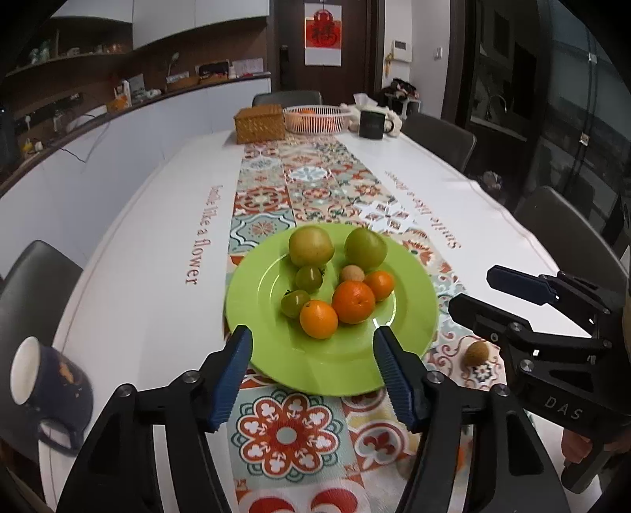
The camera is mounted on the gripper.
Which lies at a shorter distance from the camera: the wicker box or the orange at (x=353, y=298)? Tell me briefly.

The orange is nearer.

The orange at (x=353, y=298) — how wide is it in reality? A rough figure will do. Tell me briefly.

4 centimetres wide.

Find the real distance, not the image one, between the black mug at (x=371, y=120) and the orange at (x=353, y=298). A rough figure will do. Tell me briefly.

It's about 71 centimetres.

